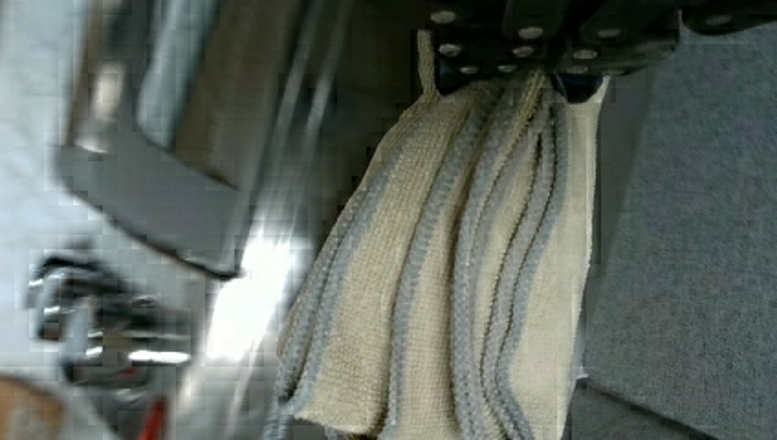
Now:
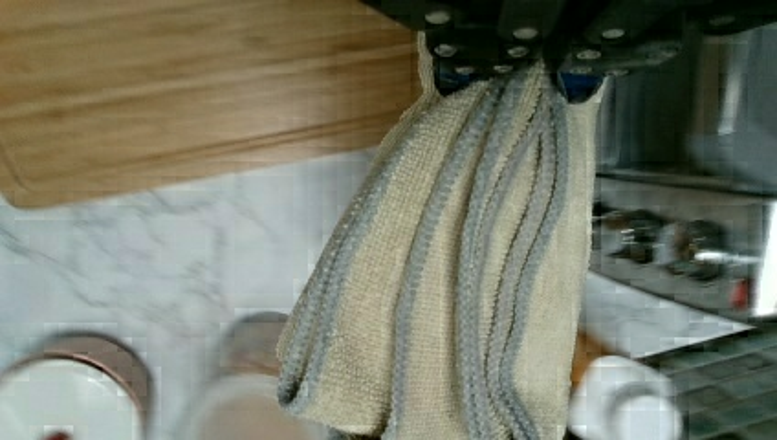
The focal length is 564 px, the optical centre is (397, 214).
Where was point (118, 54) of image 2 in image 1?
out of view
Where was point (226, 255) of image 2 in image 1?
out of view
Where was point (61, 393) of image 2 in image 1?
out of view
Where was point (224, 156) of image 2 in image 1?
out of view
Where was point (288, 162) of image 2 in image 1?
out of view
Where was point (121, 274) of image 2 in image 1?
out of view
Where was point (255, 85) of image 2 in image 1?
out of view
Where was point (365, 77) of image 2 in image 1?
out of view
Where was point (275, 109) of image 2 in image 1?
out of view
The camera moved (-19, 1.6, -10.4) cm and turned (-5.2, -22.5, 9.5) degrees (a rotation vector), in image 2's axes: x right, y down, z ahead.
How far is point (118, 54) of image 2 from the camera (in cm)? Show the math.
Same point in image 1: out of view, so can't triangulate
Estimated depth ≈ 43.2 cm
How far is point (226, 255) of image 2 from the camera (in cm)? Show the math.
Same point in image 1: out of view, so can't triangulate
Estimated depth ≈ 48.4 cm
